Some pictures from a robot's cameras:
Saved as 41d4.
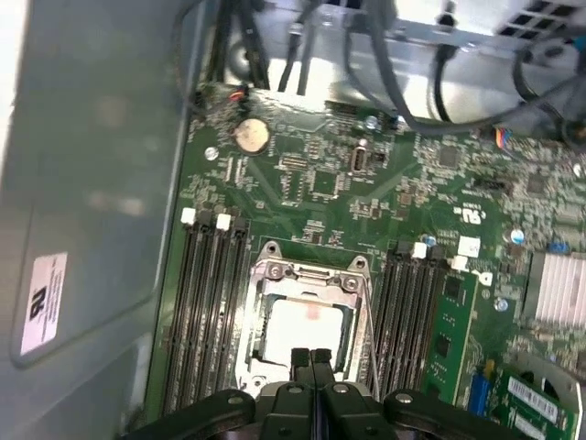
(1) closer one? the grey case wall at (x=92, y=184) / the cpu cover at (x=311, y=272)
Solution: the grey case wall
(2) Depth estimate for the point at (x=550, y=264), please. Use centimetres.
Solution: 21.6 centimeters
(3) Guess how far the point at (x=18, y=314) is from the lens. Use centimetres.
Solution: 10.5 centimeters
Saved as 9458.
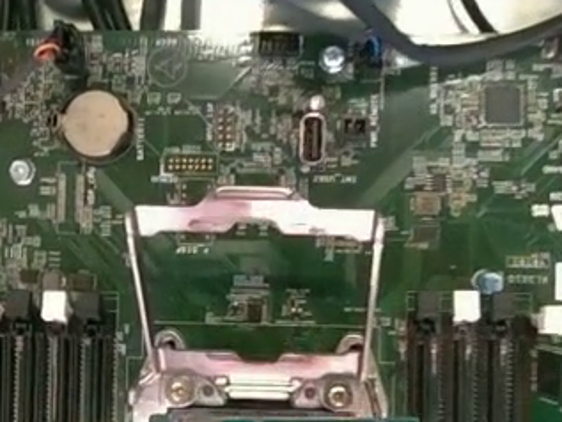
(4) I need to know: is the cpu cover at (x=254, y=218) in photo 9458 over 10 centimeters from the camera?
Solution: yep
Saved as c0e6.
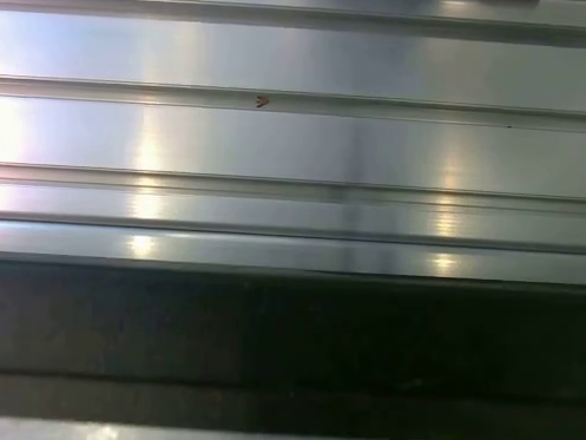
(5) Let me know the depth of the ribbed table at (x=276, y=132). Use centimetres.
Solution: 22.0 centimeters
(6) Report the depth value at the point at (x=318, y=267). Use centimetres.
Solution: 21.6 centimeters
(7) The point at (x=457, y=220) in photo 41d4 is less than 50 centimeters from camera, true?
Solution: yep
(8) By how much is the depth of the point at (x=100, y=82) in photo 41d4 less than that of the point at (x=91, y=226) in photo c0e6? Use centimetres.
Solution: 9.0 centimeters
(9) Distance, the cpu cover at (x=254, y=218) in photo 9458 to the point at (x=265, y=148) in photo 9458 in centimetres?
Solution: 2.2 centimeters
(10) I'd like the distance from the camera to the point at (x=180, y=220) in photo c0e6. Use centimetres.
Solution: 21.5 centimeters
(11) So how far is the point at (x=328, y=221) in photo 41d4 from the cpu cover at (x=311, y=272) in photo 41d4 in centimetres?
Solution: 3.3 centimeters
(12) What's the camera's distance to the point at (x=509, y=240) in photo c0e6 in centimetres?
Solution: 22.2 centimeters
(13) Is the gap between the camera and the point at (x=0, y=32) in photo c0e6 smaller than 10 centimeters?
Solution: nope
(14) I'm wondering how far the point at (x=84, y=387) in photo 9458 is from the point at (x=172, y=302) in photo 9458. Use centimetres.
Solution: 3.7 centimeters
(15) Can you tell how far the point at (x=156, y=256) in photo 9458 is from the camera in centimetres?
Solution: 21.2 centimeters
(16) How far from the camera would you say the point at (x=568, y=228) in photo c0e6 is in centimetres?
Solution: 22.5 centimeters
